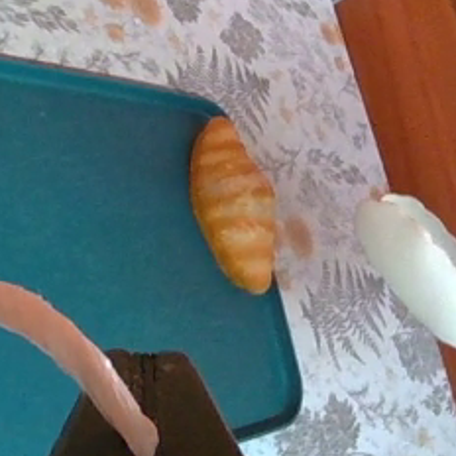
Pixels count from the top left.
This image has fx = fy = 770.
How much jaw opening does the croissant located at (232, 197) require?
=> around 63 millimeters
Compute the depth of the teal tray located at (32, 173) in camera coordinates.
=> around 509 millimeters
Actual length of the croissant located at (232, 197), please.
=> around 127 millimeters
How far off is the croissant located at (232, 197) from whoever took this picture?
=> around 583 millimeters
